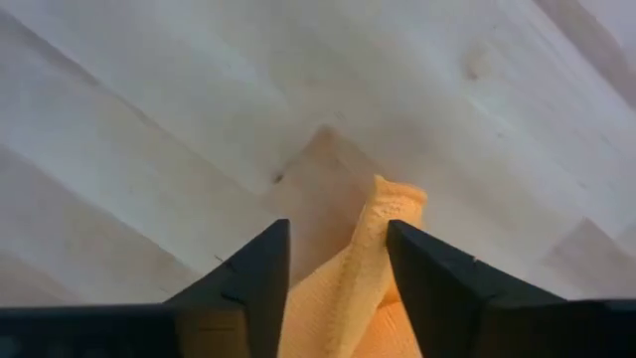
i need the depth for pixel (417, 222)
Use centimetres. roughly 14.0 cm
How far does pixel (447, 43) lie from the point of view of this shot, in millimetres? roughly 128 mm
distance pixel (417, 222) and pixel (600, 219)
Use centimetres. roughly 9.1 cm
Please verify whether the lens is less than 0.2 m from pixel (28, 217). yes
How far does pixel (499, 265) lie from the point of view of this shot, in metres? roughly 0.155 m
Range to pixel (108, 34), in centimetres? roughly 12.2 cm
